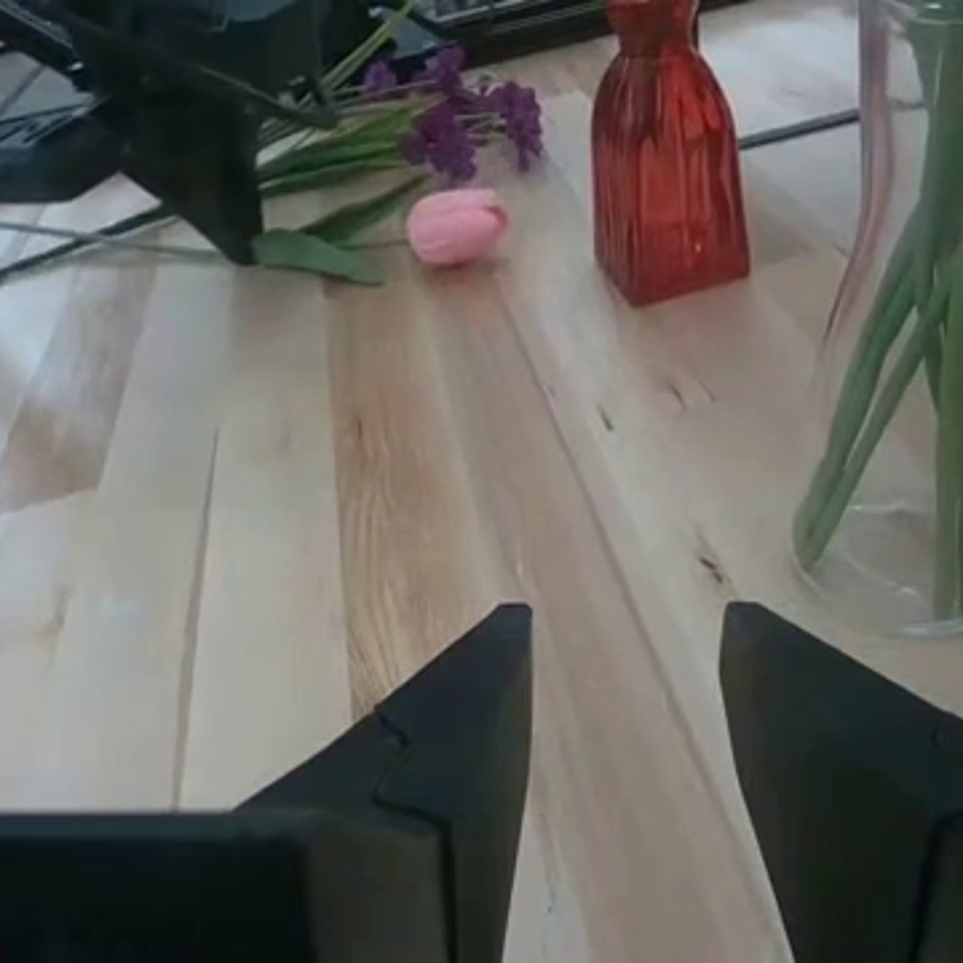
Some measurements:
Estimate the pink tulip's real width, not how big it looks in the image. Give it in millimeters. Return JSON.
=> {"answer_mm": 45}
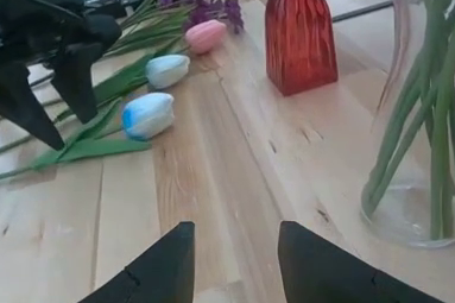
Estimate the blue-white tulip @ (166, 67)'s real width, not how big it looks in the image. Give it in millimeters. Return JSON.
=> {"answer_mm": 30}
